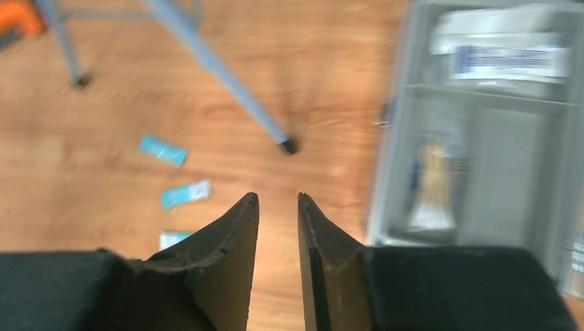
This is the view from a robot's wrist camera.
hmm, the teal packet seen at (161, 149)... left of my hand or right? Reply in plain English.
Answer: Pretty sure it's left.
How far is the teal packet seen at (161, 149) from where the picture was taken in metres? Reply in plain English.
Answer: Looks like 0.433 metres.
